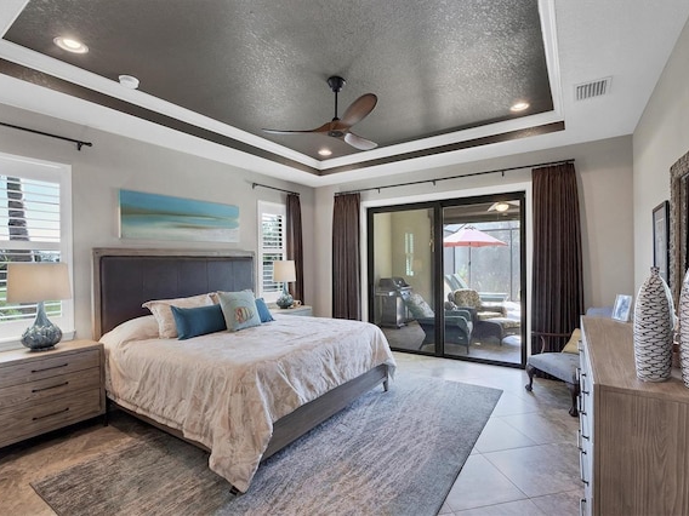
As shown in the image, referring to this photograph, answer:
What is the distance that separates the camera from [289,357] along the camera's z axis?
2.67 m

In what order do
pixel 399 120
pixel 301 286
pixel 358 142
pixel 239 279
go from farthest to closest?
1. pixel 301 286
2. pixel 239 279
3. pixel 399 120
4. pixel 358 142

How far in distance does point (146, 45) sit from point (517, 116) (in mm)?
3454

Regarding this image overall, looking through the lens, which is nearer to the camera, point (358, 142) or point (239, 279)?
point (358, 142)

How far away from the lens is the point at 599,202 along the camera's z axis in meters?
3.85

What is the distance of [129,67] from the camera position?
2.79 metres

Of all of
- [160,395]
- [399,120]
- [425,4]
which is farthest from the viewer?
[399,120]

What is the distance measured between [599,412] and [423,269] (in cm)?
418

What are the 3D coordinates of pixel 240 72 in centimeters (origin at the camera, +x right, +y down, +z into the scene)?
(-82, -147, 287)

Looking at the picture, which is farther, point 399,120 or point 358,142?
point 399,120

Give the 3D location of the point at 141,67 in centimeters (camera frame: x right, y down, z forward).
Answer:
(-155, -146, 280)

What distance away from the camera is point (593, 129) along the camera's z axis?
140 inches

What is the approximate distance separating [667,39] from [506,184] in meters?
2.39

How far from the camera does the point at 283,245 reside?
558cm

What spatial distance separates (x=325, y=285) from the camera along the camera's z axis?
604cm

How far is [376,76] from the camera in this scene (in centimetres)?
294

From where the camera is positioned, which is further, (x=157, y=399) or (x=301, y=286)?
(x=301, y=286)

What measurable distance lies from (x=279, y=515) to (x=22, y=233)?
3.06 m

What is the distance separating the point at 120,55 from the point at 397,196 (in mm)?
3648

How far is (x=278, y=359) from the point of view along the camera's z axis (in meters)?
2.59

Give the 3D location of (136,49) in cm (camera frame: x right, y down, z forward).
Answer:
(-145, -146, 255)

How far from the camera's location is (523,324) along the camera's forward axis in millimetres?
4446

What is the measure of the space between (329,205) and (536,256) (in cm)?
322
